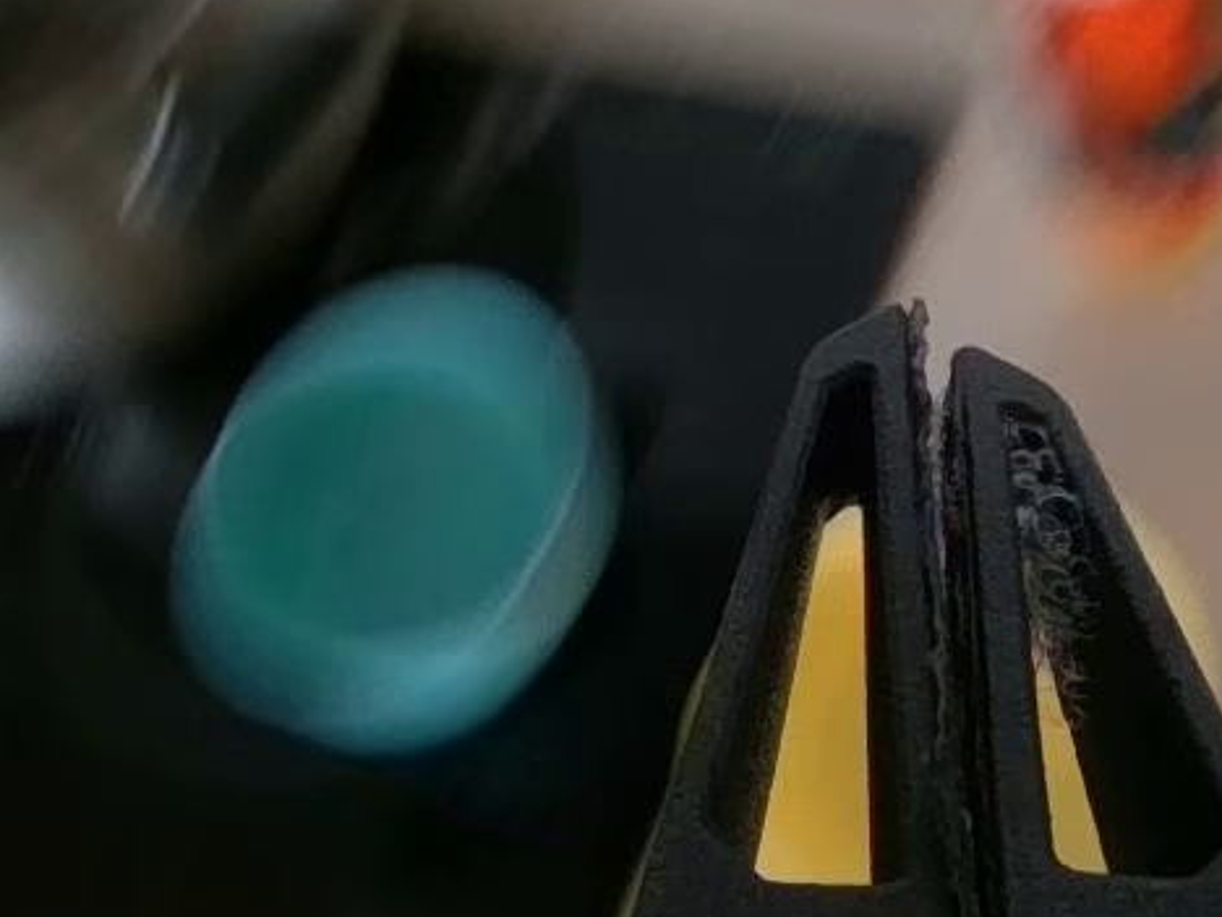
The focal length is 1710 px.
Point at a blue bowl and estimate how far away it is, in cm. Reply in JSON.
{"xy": [400, 508], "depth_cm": 48.7}
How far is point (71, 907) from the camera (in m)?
0.495
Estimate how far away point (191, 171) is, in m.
0.508
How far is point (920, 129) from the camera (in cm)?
54.0
